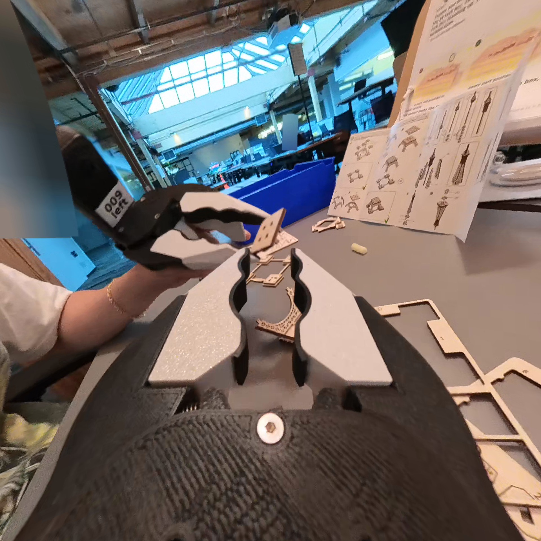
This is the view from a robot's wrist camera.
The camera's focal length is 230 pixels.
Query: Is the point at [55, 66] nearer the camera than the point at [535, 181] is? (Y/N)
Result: N
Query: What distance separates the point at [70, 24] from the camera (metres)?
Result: 3.385 meters
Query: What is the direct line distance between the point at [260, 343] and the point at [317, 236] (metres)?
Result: 0.257 meters
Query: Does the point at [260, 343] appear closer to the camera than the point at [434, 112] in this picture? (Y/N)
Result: Y
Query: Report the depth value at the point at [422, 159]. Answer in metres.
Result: 0.322 meters
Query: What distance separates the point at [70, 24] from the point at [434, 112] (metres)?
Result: 5.629 meters
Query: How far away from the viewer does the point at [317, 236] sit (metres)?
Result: 0.431 meters
